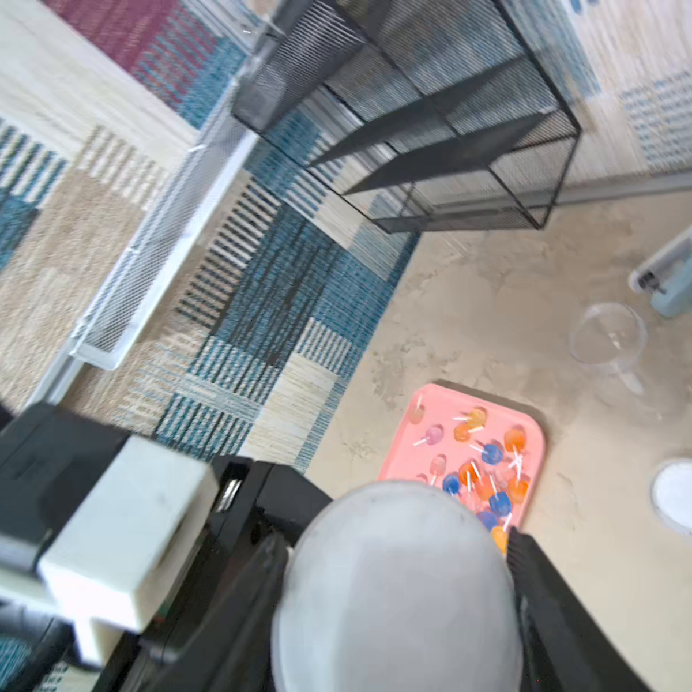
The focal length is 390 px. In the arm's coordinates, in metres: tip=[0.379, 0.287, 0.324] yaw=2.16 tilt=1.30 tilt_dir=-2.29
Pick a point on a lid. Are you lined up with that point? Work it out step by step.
Lid: at (390, 611)
Where the gripper would land, going straight down: (400, 564)
Error right in the picture ≈ 0.010 m, after correcting for the viewing angle (in raw pixels, the point is left of the landing spot)
Error up in the picture ≈ -0.012 m
Picture right, in the arm's axes = (cos(yaw), sin(yaw)) = (cos(2.16), sin(2.16)) = (-0.556, 0.831)
Picture up, in the arm's axes = (-sin(yaw), cos(yaw)) = (-0.831, -0.556)
Move = error right * picture right + error up * picture up = 0.010 * (-0.556, 0.831) + (-0.012) * (-0.831, -0.556) = (0.004, 0.015) m
Goal = tip + move = (0.379, 0.287) + (0.004, 0.015) = (0.383, 0.302) m
Distance to move = sqrt(0.004^2 + 0.015^2) = 0.016 m
Lined up (within 0.02 m)? 0.016 < 0.02, so yes
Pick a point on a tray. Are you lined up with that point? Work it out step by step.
Tray: at (450, 401)
Where the gripper would land, going straight down: (400, 564)
Error right in the picture ≈ -0.183 m, after correcting for the viewing angle (in raw pixels, the point is right of the landing spot)
Error up in the picture ≈ 0.270 m
Picture right, in the arm's axes = (cos(yaw), sin(yaw)) = (cos(2.16), sin(2.16)) = (-0.556, 0.831)
Picture up, in the arm's axes = (-sin(yaw), cos(yaw)) = (-0.831, -0.556)
Move = error right * picture right + error up * picture up = -0.183 * (-0.556, 0.831) + 0.270 * (-0.831, -0.556) = (-0.123, -0.302) m
Goal = tip + move = (0.379, 0.287) + (-0.123, -0.302) = (0.256, -0.015) m
Distance to move = sqrt((-0.123)^2 + (-0.302)^2) = 0.326 m
Lined up (within 0.02 m)? 0.326 >= 0.02, so no
